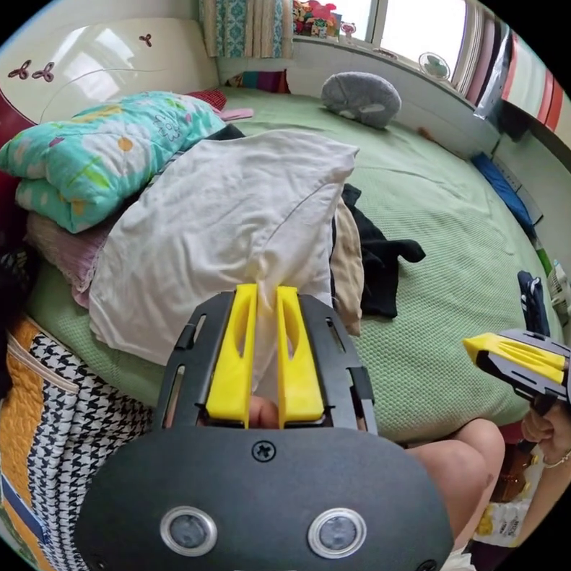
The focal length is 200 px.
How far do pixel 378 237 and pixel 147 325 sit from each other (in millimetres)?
418

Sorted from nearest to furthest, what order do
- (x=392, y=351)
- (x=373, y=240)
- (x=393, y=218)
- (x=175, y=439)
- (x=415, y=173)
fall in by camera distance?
(x=175, y=439)
(x=392, y=351)
(x=373, y=240)
(x=393, y=218)
(x=415, y=173)

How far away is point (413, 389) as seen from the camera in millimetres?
281

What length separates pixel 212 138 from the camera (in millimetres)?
346

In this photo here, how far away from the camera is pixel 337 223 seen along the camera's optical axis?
283 millimetres

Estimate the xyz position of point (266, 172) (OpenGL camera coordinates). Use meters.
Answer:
(-0.024, 0.155, -0.252)

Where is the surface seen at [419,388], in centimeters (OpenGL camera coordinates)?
(23.7, -17.2, -28.2)

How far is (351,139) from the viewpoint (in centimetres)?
70.4

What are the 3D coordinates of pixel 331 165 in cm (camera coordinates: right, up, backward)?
(6.4, 16.0, -24.3)

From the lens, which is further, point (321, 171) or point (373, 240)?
point (373, 240)

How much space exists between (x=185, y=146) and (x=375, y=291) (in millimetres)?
491

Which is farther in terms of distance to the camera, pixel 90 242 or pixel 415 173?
pixel 415 173

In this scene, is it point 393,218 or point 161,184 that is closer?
point 161,184

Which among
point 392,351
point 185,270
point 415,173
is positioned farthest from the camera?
point 415,173

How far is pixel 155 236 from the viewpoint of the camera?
219 millimetres

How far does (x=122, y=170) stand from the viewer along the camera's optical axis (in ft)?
0.742

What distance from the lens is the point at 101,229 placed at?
0.266 m

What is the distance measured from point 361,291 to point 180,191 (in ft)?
0.943

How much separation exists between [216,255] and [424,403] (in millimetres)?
402

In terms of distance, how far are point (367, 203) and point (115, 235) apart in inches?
20.52

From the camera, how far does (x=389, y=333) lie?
1.050 feet

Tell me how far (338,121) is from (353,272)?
1029mm

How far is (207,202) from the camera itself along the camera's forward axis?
0.236 metres
